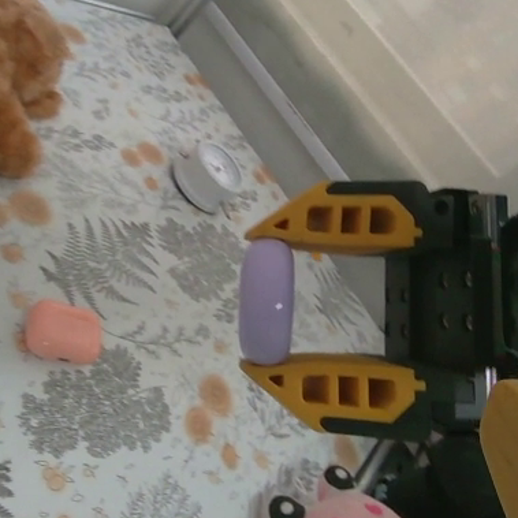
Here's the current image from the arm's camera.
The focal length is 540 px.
The physical width of the pink case comes out to 5.6 centimeters.
